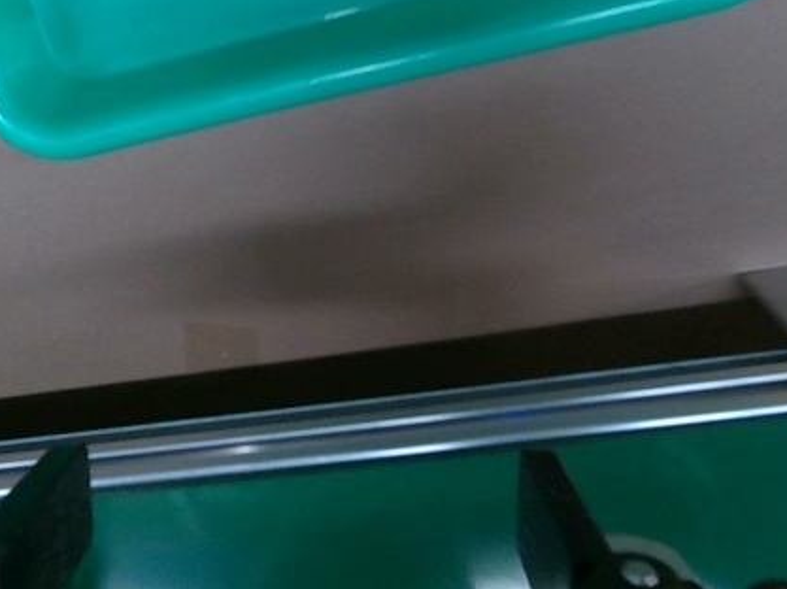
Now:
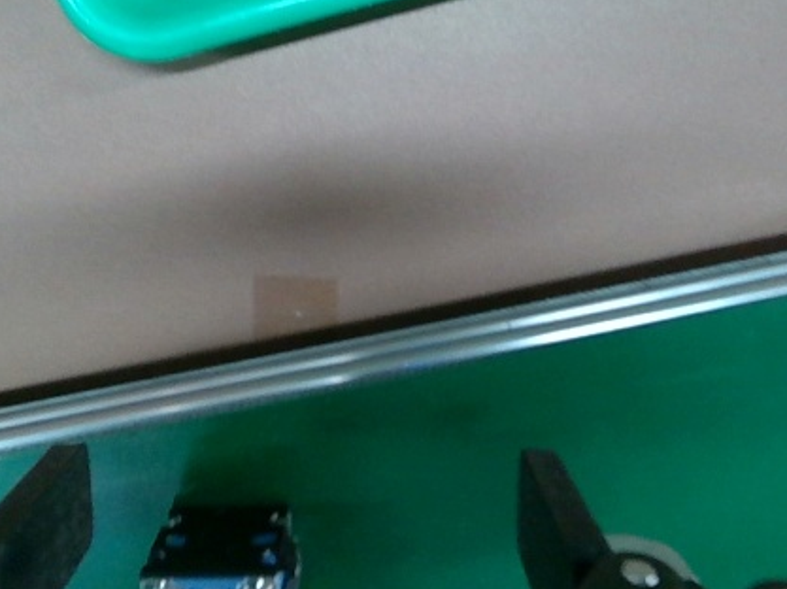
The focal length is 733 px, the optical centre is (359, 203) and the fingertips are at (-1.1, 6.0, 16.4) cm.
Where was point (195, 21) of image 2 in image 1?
[102, 125]
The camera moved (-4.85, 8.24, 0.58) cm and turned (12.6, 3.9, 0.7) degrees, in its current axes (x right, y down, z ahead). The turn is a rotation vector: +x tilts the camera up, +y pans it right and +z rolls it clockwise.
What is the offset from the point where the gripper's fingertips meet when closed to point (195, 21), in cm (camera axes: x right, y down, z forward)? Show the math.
Same point in image 1: (102, 125)
Lens distortion: small
Corrected for the turn = (102, 125) rotated by (-12.6, -3.9, -0.7) degrees = (44, 291)
Disparity in y = 291 - 21 = 270 px
Pixels from centre = 291 - 203 = 88 px
Depth = (focal length * move down - pixels from centre * move ahead) / disparity = (733 * 8.24 - 88 * 0.58) / 270 = (6039.92 - 51.04) / 270 = 5988.88 / 270 = 22.2 cm
Right of the camera = (x - centre x) * depth / focal length = (195 - 359) * 22.2 / 733 = -5.0 cm
Down from the camera = (y - centre y) * depth / focal length = (21 - 203) * 22.2 / 733 = -5.5 cm
Offset = (right, down, depth) - fingertips = (-5.0, -5.5, 22.2) - (-1.1, 6.0, 16.4) = (-3.9, -11.5, 5.8) cm
Would closing now pinch that exact spot? no
